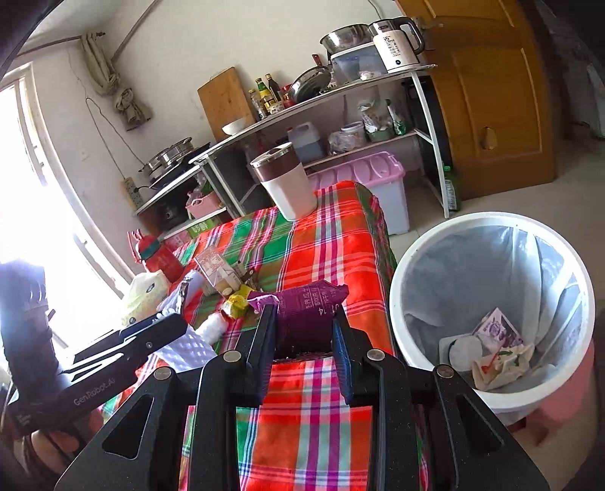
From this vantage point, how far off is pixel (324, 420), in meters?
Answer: about 0.152 m
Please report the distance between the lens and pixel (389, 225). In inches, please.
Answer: about 39.9 in
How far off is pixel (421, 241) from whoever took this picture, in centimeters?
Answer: about 25.4 cm
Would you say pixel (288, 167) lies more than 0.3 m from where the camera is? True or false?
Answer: true
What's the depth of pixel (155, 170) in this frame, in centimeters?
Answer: about 129.0 cm
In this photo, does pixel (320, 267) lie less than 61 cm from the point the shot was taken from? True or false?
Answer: true
